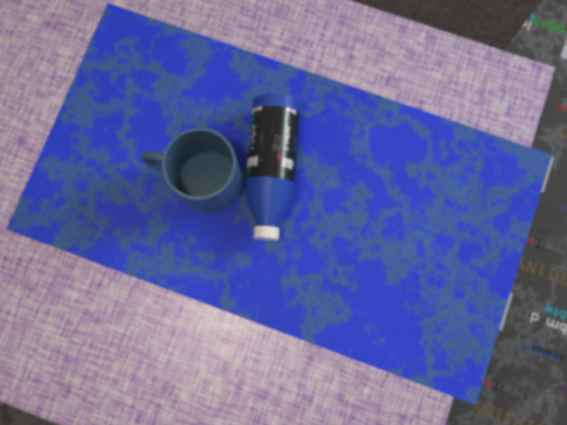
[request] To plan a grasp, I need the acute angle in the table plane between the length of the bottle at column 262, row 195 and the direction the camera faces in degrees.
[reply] Roughly 8 deg
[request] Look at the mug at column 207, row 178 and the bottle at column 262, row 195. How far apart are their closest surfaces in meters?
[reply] Roughly 0.007 m
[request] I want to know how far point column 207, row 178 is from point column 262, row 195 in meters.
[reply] Roughly 0.095 m
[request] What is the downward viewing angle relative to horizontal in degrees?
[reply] Roughly 80 deg
